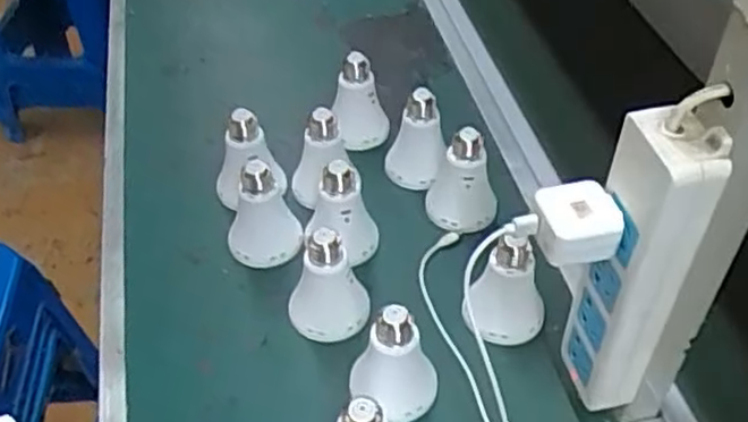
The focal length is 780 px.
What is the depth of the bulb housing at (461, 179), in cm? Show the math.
Endpoints: (463, 126), (463, 233)
Physical size: about 9.5 cm
Apparent size = 233 - 126 = 107 px
Depth = focal length * physical size / apparent size = 780 * 9.5 / 107 = 69.3 cm
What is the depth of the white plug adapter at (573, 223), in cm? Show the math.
Endpoints: (538, 223), (624, 223)
Physical size: about 4.8 cm
Apparent size = 624 - 538 = 86 px
Depth = focal length * physical size / apparent size = 780 * 4.8 / 86 = 43.5 cm
